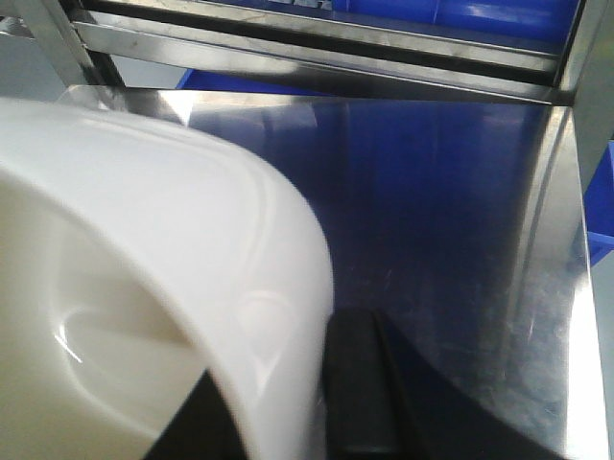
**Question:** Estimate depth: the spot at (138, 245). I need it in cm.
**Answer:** 7.9 centimeters

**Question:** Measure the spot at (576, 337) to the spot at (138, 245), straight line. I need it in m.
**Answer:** 0.355 meters

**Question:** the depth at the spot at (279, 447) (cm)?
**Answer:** 7.9 centimeters

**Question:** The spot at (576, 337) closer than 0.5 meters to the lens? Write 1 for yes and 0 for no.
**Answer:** 1

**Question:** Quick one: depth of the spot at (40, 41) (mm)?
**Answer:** 600 millimeters

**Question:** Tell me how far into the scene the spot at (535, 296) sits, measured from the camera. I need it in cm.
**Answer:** 36.6 centimeters

